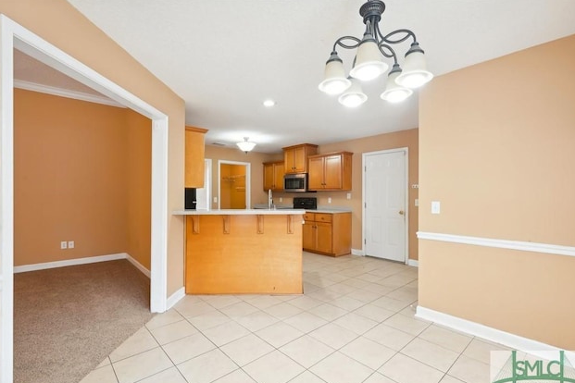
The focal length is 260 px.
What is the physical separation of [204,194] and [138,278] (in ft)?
9.88

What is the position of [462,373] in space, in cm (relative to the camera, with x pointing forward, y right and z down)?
(179, 124, 129)

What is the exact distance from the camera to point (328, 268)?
4419 mm

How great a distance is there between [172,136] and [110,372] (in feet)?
7.36

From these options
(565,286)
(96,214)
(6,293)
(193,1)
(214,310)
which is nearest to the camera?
(6,293)

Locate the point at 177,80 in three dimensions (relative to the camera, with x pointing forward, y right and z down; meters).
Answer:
(2.68, -1.15, -1.16)

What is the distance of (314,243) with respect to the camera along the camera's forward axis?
5519 millimetres

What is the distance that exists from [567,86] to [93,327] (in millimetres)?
4461

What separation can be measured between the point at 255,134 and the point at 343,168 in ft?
6.39

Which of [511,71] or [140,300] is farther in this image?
[140,300]

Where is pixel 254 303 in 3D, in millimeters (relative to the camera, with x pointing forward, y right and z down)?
(2951, -385, 1302)

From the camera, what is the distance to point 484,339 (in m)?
2.20

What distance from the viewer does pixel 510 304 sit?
213 cm

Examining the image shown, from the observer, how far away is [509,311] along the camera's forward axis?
6.98ft

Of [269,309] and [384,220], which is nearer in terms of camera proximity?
[269,309]

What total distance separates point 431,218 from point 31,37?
322 centimetres

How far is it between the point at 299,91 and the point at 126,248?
422 centimetres

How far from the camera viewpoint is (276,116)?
12.9 ft

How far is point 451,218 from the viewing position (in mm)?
2448

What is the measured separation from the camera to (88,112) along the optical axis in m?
4.39

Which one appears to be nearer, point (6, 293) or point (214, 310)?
point (6, 293)

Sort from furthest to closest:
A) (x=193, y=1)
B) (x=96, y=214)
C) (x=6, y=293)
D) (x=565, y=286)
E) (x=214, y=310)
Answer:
(x=96, y=214), (x=214, y=310), (x=565, y=286), (x=193, y=1), (x=6, y=293)

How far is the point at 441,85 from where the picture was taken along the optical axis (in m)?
2.52
